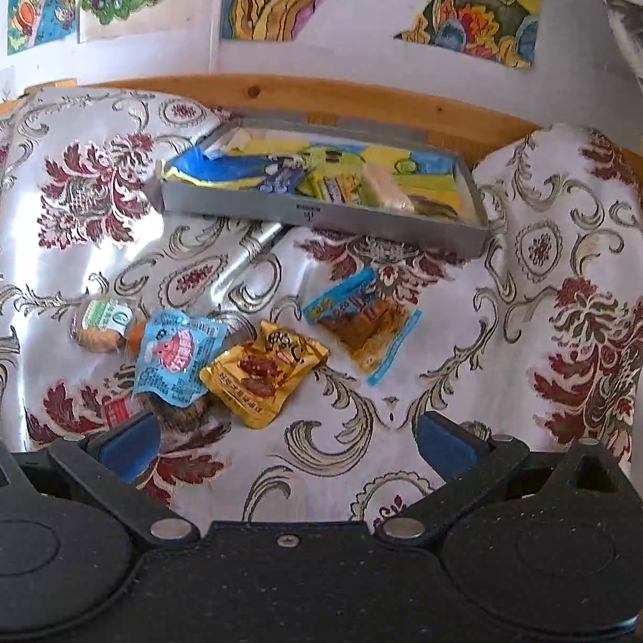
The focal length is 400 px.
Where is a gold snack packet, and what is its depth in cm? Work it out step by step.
Pixel: (255, 375)
Endpoints: (242, 344), (292, 391)
Apparent size = √((292 − 242)² + (391 − 344)²) = 69 px
Actual size ≈ 5.4 cm
Depth = focal length × actual size ÷ apparent size = 400 × 5.4 ÷ 69 = 31.3 cm
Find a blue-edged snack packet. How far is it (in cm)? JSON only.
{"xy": [179, 345], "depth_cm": 30.1}
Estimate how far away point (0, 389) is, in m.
0.232
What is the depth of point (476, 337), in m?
0.327
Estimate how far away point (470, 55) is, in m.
0.492
